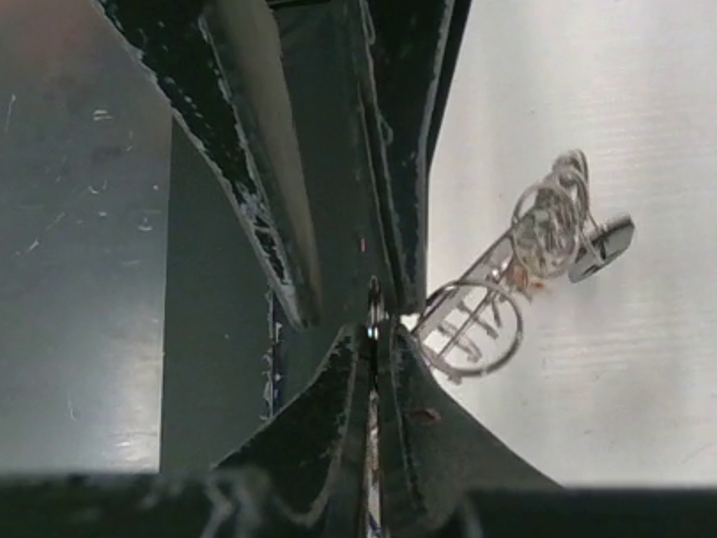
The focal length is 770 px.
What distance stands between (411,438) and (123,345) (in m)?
0.381

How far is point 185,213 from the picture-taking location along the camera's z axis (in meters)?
0.442

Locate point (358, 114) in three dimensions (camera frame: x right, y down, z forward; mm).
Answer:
(0, -25, 123)

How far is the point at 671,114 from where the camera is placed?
1.197 feet

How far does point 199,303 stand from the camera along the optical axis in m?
0.431

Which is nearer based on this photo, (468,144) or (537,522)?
(537,522)

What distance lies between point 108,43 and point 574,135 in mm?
293

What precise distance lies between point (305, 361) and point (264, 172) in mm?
285

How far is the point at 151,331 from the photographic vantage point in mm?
438

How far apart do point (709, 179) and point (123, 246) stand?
32.1 cm

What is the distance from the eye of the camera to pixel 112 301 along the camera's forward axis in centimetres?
44.9

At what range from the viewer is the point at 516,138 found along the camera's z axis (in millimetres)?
387

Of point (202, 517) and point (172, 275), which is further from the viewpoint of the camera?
point (172, 275)

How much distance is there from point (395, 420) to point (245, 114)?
56mm

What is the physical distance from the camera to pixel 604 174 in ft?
1.215

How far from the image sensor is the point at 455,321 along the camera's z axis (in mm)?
382

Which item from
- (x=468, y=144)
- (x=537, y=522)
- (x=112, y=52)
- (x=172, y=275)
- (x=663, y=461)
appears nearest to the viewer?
(x=537, y=522)

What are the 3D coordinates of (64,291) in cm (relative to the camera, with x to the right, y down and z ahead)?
(-17.5, 1.3, 46.1)

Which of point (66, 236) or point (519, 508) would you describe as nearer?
point (519, 508)

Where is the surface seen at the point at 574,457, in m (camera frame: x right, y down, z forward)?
(0.101, 0.088, 0.356)

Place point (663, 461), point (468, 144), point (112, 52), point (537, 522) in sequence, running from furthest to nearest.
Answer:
point (112, 52) → point (468, 144) → point (663, 461) → point (537, 522)

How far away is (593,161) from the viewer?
1.224ft

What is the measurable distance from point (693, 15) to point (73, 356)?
1.264ft
